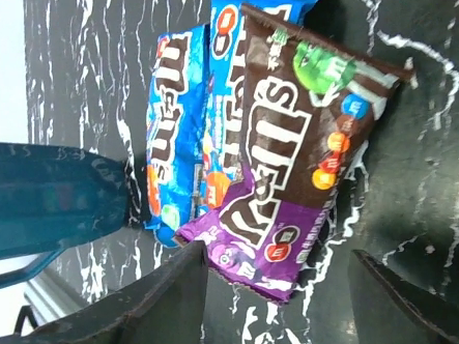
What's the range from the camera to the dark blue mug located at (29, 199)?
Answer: 26cm
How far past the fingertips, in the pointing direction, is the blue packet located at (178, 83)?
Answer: 11cm
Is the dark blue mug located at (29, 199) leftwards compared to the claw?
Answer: Yes
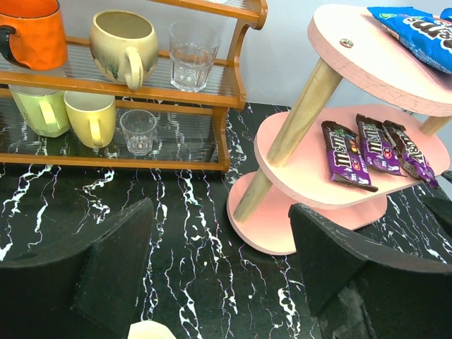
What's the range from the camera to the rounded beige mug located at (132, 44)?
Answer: 38cm
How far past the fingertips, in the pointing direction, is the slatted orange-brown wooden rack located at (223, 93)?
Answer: 35cm
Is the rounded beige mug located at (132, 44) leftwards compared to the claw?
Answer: Yes
